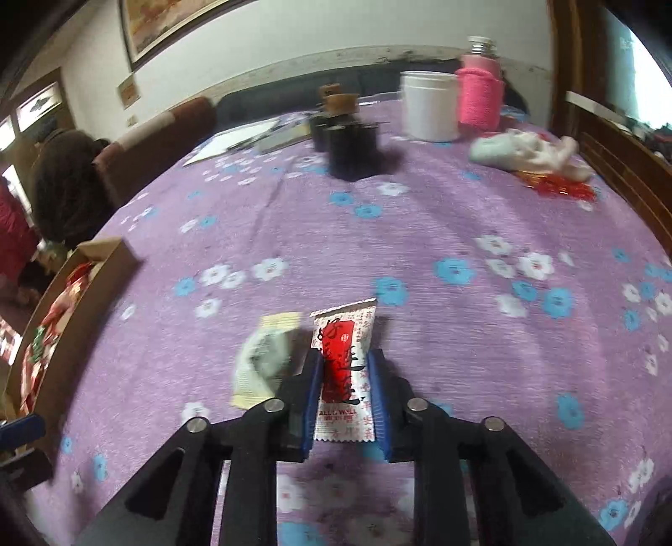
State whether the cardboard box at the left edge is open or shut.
Open, with packets inside
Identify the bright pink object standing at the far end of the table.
It looks like a pink bottle with a silvery cap and a pink wrap around its lower part.
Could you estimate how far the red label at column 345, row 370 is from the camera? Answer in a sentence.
The camera is 0.115 m from the red label at column 345, row 370.
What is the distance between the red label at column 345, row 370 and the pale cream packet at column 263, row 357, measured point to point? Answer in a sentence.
They're about 0.041 m apart.
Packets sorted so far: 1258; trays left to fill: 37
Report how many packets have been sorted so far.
So far, 1258 packets have been sorted.
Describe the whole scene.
A dark two-fingered gripper reaches over a table with a purple floral tablecloth, where small wrapped packets lie near its jaws. A box of colourful packets sits at the left edge, and containers, a bottle and a crumpled whitish cloth are towards the far end. Behind the table are a dark seat back, a pale wall with a framed picture, and people at the left.
